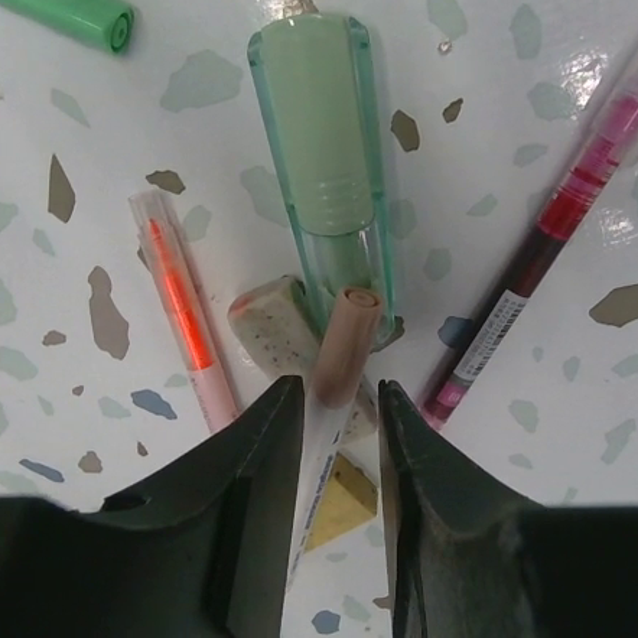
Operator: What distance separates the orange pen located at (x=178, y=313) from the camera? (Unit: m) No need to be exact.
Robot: About 0.16 metres
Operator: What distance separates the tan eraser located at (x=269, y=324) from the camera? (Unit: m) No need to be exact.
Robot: About 0.15 metres
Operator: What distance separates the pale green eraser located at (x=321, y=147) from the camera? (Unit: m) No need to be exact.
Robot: About 0.13 metres
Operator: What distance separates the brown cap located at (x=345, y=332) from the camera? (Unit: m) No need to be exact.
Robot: About 0.14 metres
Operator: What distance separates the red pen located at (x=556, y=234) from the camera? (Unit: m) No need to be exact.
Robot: About 0.14 metres
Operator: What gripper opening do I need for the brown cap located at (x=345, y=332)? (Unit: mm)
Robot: About 12 millimetres
